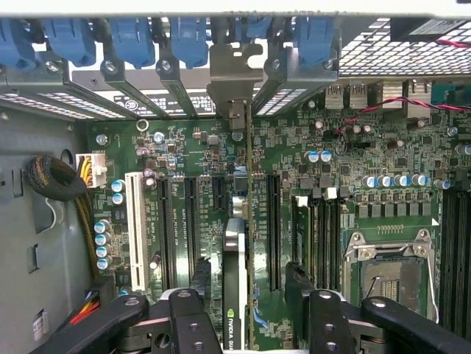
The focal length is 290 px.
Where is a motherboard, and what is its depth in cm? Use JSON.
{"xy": [347, 204], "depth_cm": 22.7}
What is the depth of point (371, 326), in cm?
9.1
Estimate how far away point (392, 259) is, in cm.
23.2
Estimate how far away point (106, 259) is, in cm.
21.5
